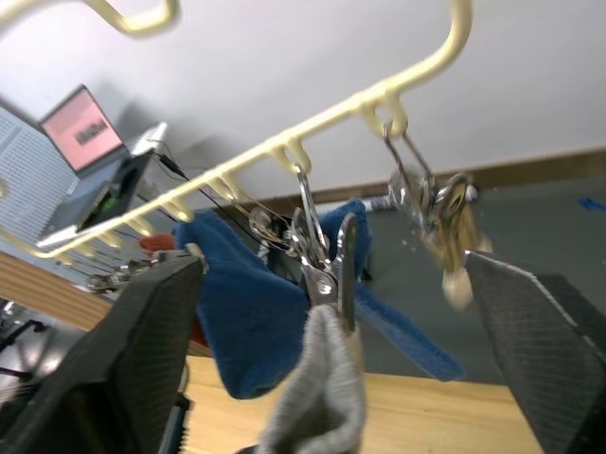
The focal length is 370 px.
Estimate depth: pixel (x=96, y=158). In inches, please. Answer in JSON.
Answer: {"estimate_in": 48.8}
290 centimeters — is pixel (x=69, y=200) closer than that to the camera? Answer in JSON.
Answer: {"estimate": true}
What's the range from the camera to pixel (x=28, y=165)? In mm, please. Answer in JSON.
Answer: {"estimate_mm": 1356}
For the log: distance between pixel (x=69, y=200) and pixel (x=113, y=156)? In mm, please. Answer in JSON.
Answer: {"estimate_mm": 231}
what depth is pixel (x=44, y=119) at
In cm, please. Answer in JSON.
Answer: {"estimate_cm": 124.6}
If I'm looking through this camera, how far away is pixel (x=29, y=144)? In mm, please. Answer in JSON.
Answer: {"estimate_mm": 1368}
